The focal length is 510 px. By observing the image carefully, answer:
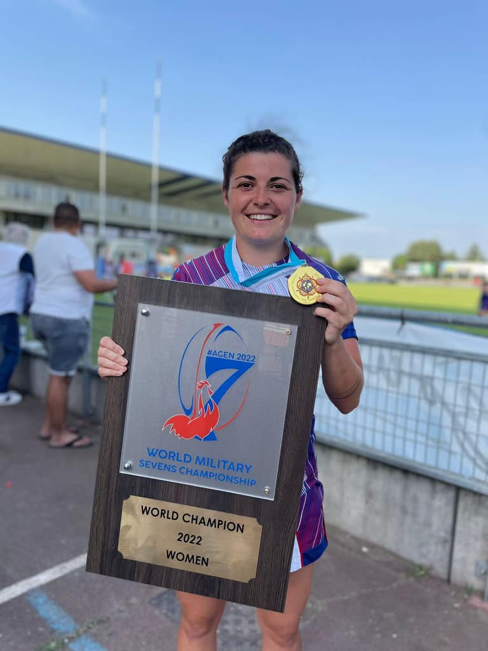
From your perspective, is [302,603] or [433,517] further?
[433,517]

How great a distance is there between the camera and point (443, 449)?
3.08 metres

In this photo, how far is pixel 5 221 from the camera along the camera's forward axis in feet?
141

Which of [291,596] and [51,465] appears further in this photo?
[51,465]

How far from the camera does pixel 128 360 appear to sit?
1370mm

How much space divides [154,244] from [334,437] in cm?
3079

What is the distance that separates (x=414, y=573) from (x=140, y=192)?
53.5 m

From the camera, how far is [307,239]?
73375 millimetres

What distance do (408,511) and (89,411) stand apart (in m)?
3.51

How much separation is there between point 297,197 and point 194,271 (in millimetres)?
418

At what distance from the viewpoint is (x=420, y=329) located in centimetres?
353

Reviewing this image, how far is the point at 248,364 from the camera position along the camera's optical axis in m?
1.34

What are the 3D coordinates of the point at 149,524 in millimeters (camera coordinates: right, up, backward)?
(-260, -545, -1392)

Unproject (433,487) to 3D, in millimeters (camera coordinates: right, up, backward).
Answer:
(1110, -946, -2977)

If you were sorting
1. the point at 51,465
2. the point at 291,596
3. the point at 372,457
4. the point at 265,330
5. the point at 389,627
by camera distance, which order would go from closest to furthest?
the point at 265,330 → the point at 291,596 → the point at 389,627 → the point at 372,457 → the point at 51,465

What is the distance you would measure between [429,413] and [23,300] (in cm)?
441

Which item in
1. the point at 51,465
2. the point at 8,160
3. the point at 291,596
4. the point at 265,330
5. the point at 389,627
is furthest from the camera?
the point at 8,160

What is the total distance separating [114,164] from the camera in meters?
44.5

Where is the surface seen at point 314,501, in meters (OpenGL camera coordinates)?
(0.21, -0.53, -1.55)

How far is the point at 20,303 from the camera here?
558 cm

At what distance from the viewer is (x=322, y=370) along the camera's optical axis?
1421 millimetres

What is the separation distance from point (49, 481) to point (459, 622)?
2.96m

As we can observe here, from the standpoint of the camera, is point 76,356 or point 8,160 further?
point 8,160
